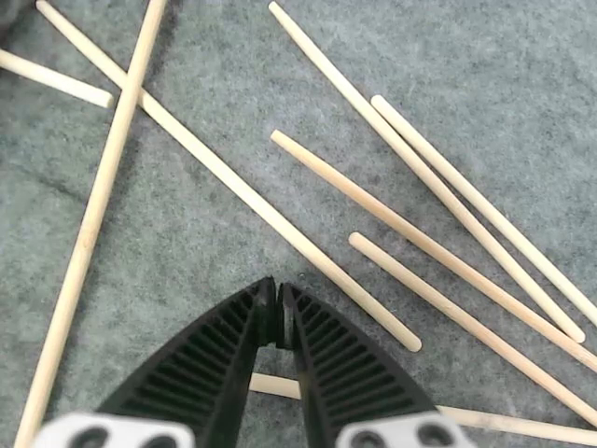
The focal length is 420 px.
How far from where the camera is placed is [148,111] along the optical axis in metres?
0.16

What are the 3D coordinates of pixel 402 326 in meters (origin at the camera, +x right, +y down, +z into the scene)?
(0.041, 0.040, 0.161)

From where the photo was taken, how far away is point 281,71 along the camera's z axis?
178 mm

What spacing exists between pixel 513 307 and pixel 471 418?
46 millimetres

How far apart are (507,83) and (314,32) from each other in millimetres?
94

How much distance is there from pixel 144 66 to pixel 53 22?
3.9cm

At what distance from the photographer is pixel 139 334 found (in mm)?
144

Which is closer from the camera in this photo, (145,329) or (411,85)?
(145,329)

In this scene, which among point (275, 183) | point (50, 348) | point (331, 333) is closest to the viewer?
point (331, 333)

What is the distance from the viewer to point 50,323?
139 millimetres

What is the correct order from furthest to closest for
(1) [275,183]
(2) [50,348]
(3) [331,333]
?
(1) [275,183] > (2) [50,348] > (3) [331,333]

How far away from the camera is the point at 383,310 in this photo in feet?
0.53

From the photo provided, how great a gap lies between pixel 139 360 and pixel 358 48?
0.504 feet

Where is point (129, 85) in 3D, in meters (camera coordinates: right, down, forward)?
(-0.061, -0.050, 0.158)

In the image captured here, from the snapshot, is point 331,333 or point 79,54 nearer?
point 331,333

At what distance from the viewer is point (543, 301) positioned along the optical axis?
17.4cm

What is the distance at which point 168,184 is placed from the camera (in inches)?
6.21

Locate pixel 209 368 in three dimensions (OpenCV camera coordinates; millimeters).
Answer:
(-19, 33, 94)

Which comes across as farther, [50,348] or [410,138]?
[410,138]

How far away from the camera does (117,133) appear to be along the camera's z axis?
0.502ft

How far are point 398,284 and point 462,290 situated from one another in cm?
2.7

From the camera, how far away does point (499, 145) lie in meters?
0.19

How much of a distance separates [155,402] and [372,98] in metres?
0.14
